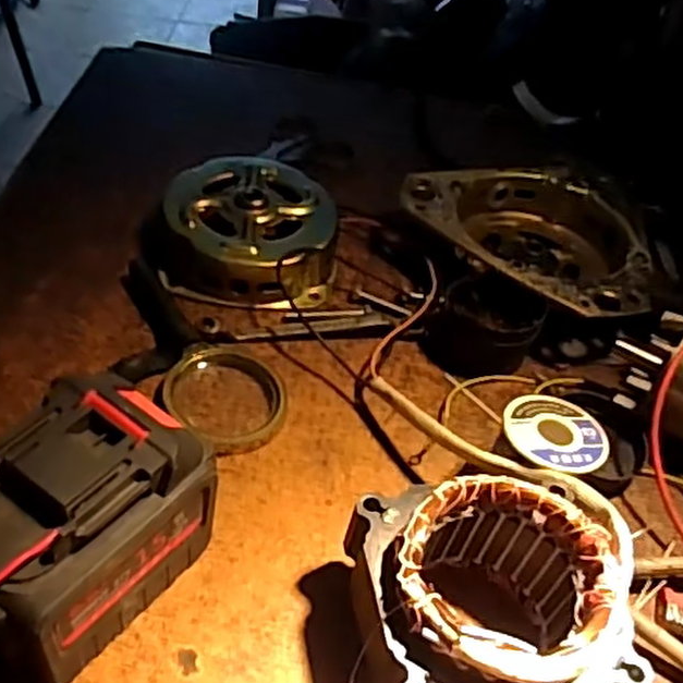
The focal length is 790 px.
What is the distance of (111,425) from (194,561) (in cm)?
8.8

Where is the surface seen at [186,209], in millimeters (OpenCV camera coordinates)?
(-97, -80, 507)

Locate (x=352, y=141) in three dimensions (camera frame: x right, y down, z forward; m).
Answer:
(0.006, -0.150, 0.652)

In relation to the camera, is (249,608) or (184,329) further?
(184,329)

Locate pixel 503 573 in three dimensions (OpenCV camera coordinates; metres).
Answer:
(0.077, 0.111, 0.371)

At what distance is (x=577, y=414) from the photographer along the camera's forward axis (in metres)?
0.412

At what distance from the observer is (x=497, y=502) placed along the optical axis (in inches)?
13.46

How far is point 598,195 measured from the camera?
0.585 metres

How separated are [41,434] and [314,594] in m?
0.149

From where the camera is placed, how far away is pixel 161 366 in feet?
1.458

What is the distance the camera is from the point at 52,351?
45.3cm

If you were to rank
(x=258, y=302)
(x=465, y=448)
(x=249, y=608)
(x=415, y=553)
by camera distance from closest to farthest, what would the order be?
(x=415, y=553) → (x=249, y=608) → (x=465, y=448) → (x=258, y=302)

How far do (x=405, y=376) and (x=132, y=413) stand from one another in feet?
0.671

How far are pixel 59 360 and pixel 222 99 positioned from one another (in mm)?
303

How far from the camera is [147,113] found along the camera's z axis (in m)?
0.637

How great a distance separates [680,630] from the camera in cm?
37.6

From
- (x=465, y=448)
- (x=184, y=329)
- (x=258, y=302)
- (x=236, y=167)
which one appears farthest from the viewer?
(x=236, y=167)

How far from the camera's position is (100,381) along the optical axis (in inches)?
13.15

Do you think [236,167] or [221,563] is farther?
[236,167]

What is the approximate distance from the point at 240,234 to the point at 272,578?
223mm

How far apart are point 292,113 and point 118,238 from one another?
19.6 centimetres

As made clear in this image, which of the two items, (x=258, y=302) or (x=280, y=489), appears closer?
(x=280, y=489)

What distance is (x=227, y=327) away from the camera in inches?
18.67
